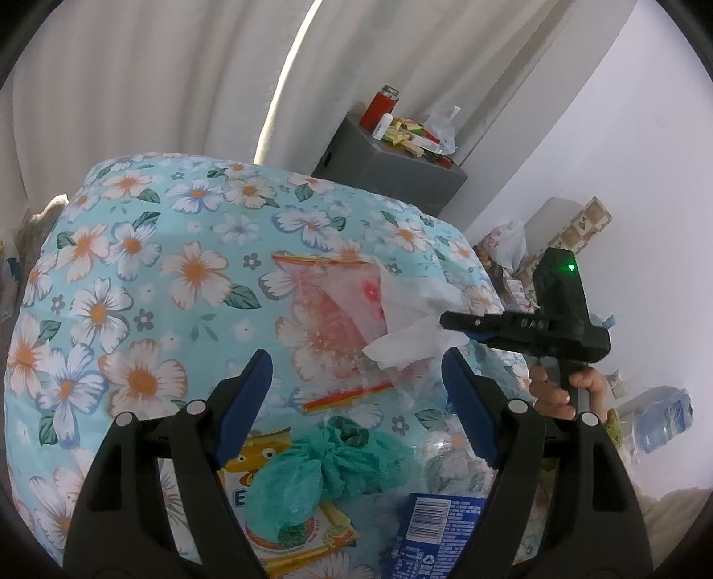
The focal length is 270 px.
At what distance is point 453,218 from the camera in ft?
4.41

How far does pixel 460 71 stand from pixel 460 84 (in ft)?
0.23

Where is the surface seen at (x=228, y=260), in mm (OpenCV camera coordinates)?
(-116, -21, 225)

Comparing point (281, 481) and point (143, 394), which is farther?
point (143, 394)

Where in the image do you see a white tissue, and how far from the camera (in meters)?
(415,332), 0.241 meters

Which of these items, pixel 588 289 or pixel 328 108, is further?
pixel 588 289

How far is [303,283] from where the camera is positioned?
0.25 m

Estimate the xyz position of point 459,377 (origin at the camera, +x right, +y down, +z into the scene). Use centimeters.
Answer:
(3.8, 3.6, 9.5)

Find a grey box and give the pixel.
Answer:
(392, 177)

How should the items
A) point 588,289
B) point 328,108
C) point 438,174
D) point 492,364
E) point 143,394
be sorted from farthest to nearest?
point 588,289
point 438,174
point 328,108
point 492,364
point 143,394

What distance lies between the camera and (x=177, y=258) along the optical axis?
20.0 centimetres

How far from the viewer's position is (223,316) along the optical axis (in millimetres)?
194

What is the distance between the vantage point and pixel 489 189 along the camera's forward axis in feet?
3.80

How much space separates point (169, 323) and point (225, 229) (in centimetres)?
11.2

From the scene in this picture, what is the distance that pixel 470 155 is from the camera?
1209 mm

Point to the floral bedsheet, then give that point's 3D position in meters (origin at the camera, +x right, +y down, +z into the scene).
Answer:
[133,276], at (-0.183, -0.006, 0.168)

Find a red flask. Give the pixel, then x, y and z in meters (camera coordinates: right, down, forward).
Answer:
[379,107], at (0.074, -0.632, 0.833)

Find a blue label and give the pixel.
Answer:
(427, 525)

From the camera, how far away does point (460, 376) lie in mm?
93

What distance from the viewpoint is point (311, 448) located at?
135 mm

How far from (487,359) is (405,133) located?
902 millimetres

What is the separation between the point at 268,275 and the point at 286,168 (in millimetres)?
889

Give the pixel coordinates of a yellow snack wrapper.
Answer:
(267, 454)
